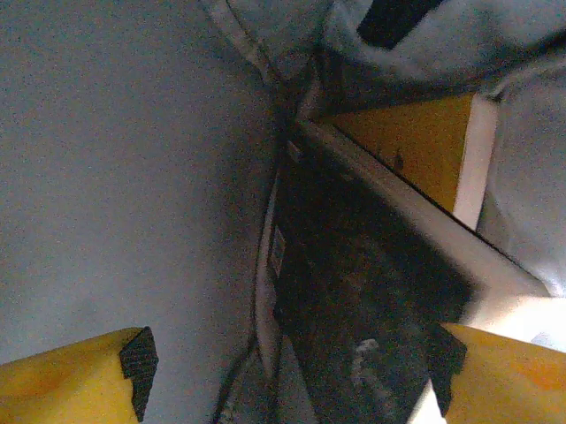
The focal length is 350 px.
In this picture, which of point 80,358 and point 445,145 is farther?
point 445,145

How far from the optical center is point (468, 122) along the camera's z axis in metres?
0.139

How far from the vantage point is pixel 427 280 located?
4.60 inches

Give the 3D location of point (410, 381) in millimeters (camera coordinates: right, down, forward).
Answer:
(44, 57, 119)

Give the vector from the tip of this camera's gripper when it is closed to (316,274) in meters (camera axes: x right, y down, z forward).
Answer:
(0.017, -0.001, 0.107)

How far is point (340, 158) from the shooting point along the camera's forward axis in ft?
0.650

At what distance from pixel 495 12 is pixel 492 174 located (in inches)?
2.31

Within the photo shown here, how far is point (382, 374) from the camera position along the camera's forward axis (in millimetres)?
133

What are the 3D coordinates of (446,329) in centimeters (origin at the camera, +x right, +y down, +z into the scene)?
(3.9, 2.7, 8.3)

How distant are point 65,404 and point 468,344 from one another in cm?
7.9

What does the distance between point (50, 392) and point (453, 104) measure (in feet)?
0.535

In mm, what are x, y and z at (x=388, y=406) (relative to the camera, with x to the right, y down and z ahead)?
(39, 71, 128)

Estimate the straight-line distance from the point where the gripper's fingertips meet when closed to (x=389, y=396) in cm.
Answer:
6.0

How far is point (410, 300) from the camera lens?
0.405 feet

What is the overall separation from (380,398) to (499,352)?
0.244 feet

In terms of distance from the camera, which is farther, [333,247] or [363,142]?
[363,142]

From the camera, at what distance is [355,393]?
0.491 feet

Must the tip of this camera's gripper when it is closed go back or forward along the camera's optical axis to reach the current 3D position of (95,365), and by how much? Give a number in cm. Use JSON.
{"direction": "back", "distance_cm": 2.4}

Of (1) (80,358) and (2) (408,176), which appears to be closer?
(1) (80,358)

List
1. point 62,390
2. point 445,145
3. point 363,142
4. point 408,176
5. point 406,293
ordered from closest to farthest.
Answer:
point 62,390 → point 406,293 → point 445,145 → point 408,176 → point 363,142

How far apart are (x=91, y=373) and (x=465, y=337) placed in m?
0.079

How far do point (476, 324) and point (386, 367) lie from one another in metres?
0.044

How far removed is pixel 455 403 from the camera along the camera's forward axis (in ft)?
0.258

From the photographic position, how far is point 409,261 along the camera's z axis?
0.127 metres

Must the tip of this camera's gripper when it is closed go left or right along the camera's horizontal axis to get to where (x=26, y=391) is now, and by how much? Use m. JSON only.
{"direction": "left", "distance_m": 0.049}

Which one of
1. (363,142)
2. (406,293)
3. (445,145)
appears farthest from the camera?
(363,142)

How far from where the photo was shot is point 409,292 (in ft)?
0.409
